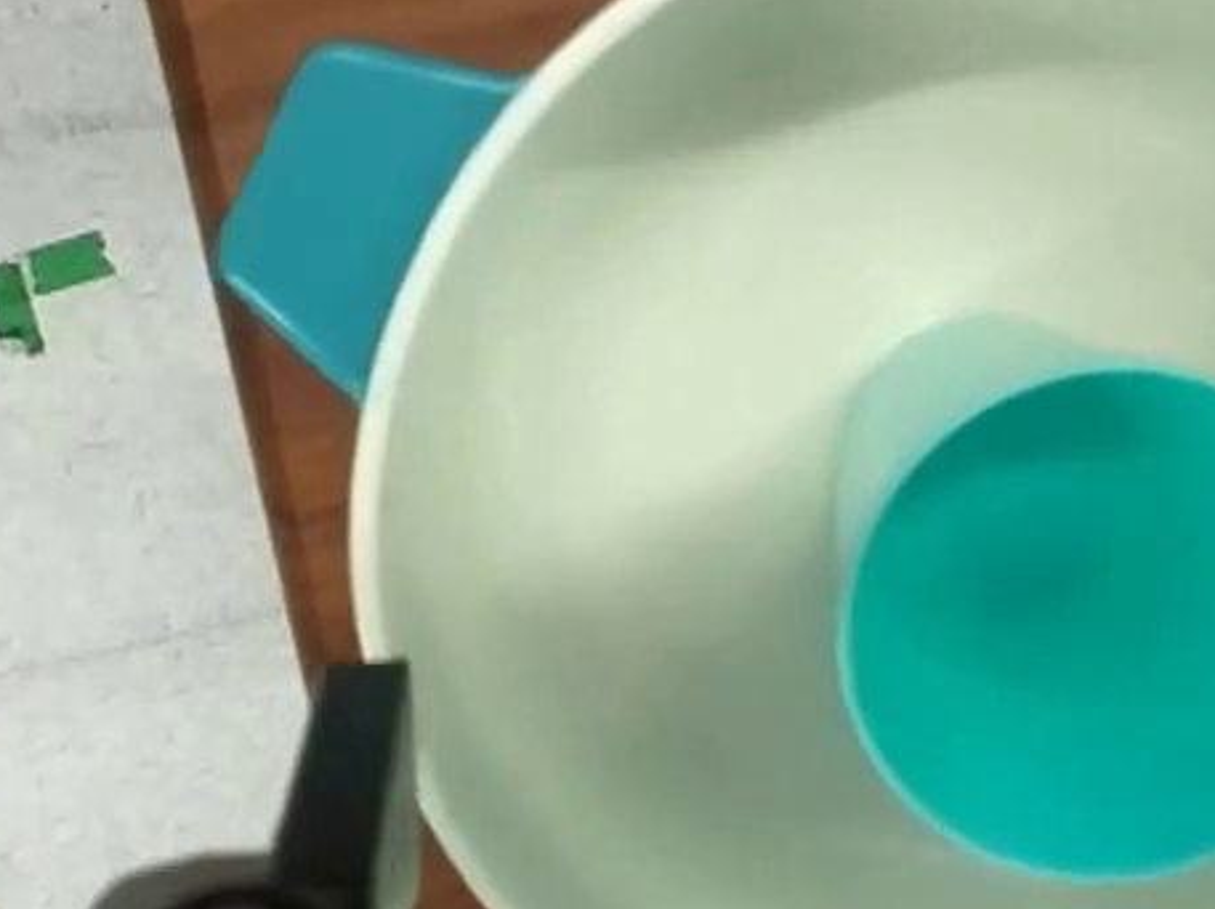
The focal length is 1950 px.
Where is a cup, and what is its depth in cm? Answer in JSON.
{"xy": [1107, 625], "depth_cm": 18.3}
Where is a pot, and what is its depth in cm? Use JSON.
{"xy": [631, 437], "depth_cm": 24.1}
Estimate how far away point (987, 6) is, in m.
0.207
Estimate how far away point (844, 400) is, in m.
0.240
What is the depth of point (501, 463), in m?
0.226
